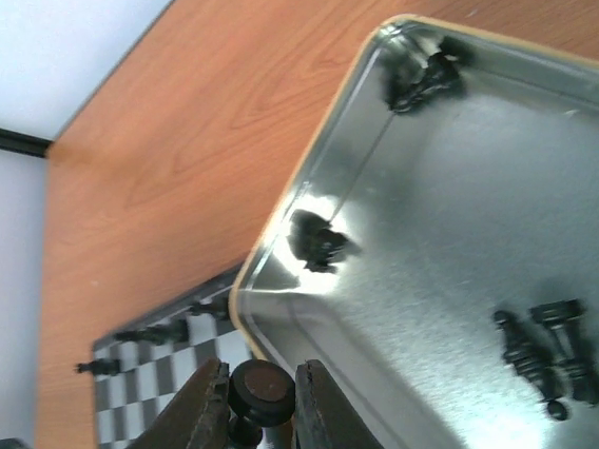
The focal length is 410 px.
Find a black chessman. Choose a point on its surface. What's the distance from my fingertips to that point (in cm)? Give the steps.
Where the fingertips would meet: at (267, 375), depth ≈ 9.6 cm
Black chessman: at (173, 331), depth ≈ 34.1 cm
Ahead = object depth - fingertip depth = 34.1 - 9.6 = 24.5 cm
Right of the fingertips ≈ -7.4 cm
Down from the fingertips ≈ 4.7 cm
Distance = √(ahead² + right² + down²) = √(24.5² + (-7.4)² + 4.7²) = 26.0 cm
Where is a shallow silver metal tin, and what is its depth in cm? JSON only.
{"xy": [464, 200], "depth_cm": 20.9}
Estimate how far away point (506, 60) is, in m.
0.173
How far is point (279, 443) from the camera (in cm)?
26.1
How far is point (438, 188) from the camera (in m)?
0.220
